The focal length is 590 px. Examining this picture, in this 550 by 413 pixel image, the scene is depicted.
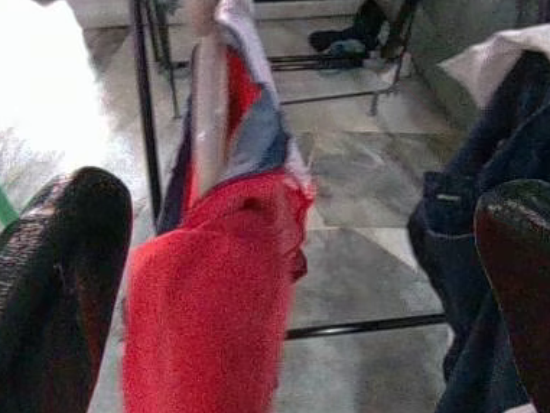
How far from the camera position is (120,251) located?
95 mm

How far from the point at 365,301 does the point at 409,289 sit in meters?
0.079

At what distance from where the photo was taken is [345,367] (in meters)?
0.928

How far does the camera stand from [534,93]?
1.200ft

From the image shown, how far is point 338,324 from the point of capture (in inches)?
37.76

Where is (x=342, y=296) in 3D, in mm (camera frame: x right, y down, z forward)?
(113, 150, 997)

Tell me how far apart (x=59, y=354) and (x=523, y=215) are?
0.213ft

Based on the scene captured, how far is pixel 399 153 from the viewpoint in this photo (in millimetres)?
1257

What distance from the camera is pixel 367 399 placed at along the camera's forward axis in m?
0.892

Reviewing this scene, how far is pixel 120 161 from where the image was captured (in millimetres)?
1259

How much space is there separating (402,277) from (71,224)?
3.238 ft

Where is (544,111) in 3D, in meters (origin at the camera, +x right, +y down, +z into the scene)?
(0.148, -0.052, 0.322)

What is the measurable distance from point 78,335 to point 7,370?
1.8 cm

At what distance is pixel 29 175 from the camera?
3.955ft
